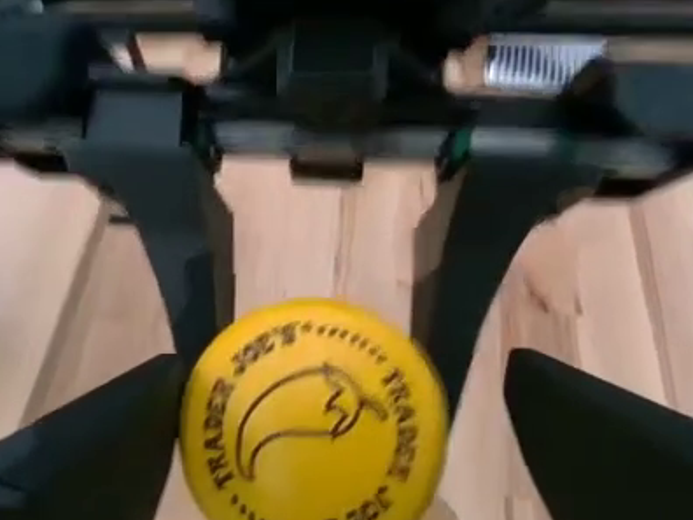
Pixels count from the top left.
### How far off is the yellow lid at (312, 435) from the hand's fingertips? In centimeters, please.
1.6 centimeters

